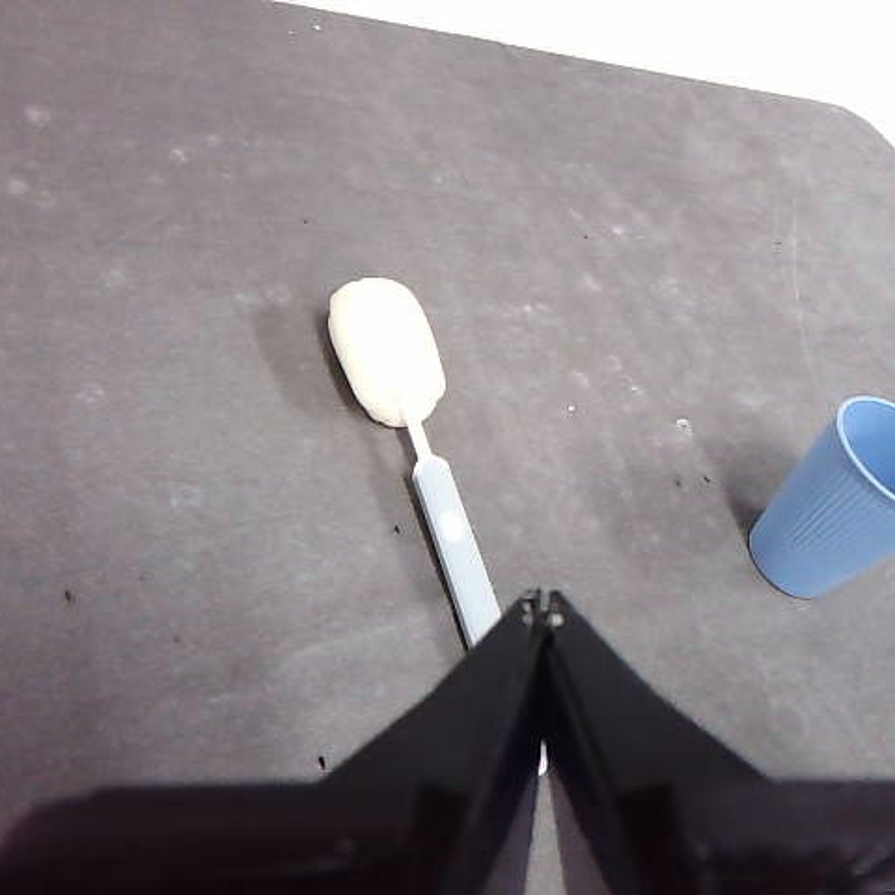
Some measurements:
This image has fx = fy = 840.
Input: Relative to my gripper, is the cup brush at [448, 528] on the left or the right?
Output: left
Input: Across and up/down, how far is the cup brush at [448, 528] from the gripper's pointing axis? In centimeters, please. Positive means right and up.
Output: (-4.6, -11.1)
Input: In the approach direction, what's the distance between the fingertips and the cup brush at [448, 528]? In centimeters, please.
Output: 26.2
